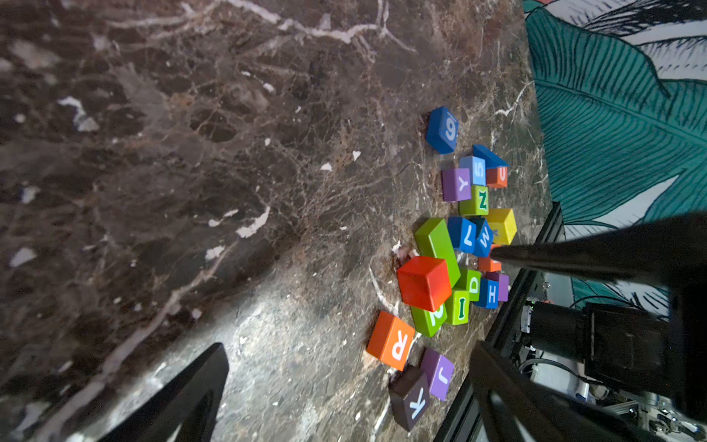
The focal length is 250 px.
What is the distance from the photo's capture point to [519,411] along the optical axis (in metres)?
0.071

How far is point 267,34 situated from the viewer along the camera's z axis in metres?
0.139

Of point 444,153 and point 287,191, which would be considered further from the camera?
point 444,153

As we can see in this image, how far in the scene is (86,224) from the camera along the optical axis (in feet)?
0.308

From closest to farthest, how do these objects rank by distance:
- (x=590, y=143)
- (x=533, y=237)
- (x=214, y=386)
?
1. (x=214, y=386)
2. (x=533, y=237)
3. (x=590, y=143)

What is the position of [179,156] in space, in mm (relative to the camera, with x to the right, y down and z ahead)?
(-76, -25, 113)

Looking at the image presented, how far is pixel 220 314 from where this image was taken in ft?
0.399

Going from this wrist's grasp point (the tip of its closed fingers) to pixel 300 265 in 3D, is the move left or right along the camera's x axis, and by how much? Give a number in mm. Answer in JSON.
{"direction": "left", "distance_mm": 28}

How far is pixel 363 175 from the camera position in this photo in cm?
18.3

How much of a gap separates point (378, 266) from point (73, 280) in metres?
0.161

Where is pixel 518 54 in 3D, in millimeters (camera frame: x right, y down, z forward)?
(273, -238, 394)

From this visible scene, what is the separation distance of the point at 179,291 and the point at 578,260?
0.173 m

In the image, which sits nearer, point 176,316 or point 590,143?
point 176,316

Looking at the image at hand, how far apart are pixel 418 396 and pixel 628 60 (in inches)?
22.34

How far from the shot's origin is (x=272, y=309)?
138 mm

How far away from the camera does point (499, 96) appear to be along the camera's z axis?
1.129 ft

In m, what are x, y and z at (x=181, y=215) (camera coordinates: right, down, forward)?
(-0.075, 0.000, 0.113)

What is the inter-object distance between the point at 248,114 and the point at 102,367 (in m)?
0.119

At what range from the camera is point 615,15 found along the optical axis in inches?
15.07

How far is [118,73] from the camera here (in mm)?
100

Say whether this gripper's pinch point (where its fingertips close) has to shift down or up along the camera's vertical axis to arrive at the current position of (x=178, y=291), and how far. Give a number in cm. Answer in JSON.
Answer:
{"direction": "up", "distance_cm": 1.8}

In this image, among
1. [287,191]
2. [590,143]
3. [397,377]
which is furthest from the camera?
[590,143]

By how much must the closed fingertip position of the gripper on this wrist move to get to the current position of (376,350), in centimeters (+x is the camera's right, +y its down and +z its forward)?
(2.0, 4.0, 8.0)

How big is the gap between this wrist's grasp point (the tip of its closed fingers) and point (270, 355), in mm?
63

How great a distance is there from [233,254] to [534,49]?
618 millimetres

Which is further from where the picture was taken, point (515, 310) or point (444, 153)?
point (515, 310)

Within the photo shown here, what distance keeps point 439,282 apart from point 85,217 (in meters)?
0.201
